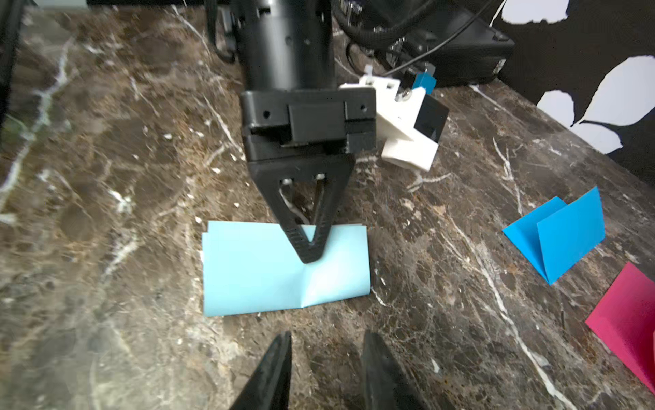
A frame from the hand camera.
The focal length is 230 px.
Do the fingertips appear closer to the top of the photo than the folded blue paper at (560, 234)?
no
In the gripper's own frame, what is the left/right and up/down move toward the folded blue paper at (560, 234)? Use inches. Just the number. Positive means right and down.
(9.1, 1.3)
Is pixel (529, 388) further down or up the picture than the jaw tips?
down
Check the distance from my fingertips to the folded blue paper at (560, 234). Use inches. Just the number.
10.6
